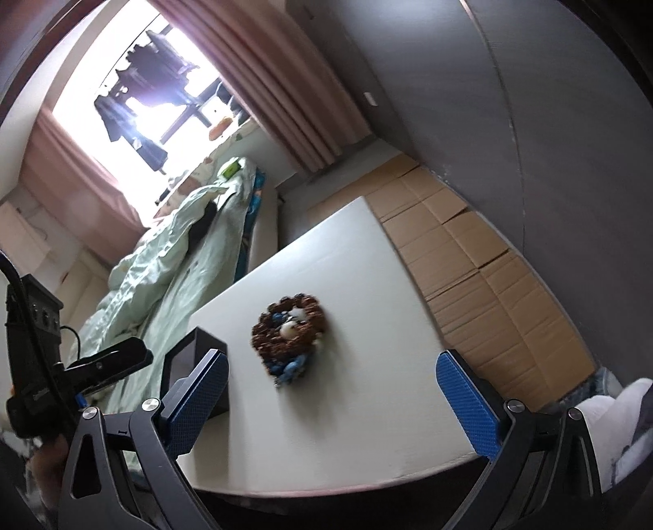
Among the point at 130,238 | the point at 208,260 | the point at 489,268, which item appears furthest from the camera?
the point at 130,238

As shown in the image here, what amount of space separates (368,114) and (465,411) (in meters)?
1.66

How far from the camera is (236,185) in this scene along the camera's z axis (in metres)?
1.10

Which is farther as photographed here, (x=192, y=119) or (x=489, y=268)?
(x=192, y=119)

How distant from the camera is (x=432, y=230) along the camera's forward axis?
0.82m

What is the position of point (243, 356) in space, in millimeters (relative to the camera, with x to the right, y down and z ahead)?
(-116, 102, 313)

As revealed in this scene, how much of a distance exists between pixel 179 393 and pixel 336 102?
5.533 ft

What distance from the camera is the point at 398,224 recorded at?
933 mm

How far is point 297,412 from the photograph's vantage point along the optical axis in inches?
8.47

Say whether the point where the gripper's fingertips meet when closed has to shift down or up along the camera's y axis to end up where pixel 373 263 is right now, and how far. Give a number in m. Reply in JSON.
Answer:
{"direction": "up", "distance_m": 0.055}

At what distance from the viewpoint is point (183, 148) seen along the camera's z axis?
6.854ft

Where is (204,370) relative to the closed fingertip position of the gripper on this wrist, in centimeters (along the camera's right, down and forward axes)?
(-5.6, 0.3, -3.3)

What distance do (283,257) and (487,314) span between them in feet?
1.68

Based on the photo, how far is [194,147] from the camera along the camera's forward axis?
2.10 meters

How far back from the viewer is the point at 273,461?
0.19m

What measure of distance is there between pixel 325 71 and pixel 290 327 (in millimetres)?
1603

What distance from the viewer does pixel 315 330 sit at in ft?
0.80

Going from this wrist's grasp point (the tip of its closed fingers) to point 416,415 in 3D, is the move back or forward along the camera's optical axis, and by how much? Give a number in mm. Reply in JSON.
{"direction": "forward", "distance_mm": 25}

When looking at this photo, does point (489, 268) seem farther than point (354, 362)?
Yes

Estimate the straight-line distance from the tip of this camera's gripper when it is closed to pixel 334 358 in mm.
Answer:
107

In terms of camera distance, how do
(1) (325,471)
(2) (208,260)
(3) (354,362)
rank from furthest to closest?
(2) (208,260), (3) (354,362), (1) (325,471)

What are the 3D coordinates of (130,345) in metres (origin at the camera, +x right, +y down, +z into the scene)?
(-0.126, 0.041, 0.118)

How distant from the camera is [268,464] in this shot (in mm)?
190

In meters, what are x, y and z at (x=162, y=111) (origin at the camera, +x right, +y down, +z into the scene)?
(-1.742, -1.759, 1.736)

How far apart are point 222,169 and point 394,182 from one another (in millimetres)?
931

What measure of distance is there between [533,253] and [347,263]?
549 mm
